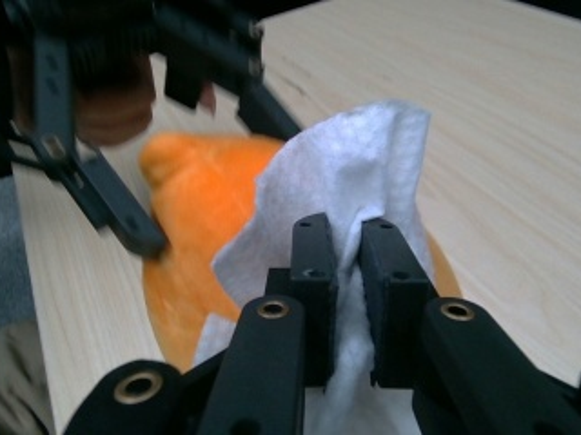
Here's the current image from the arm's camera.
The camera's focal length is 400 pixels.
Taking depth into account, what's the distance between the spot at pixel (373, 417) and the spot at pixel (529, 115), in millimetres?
About 333mm apart.
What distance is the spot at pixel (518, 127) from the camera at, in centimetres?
About 31.8cm from the camera.
